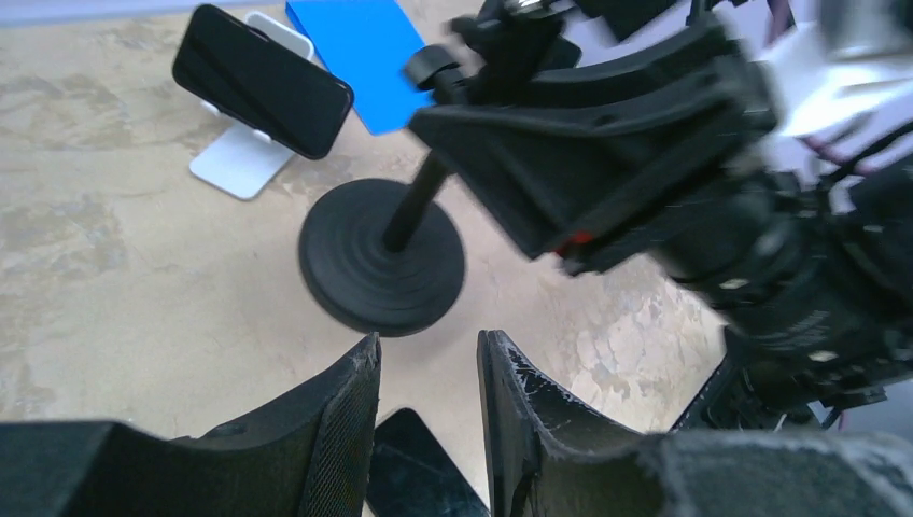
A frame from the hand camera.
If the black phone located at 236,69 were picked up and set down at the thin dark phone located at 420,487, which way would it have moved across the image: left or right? right
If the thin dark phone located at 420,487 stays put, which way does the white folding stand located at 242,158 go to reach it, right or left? right
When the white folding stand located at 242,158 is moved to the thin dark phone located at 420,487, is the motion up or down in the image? down
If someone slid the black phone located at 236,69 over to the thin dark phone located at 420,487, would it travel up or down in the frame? down
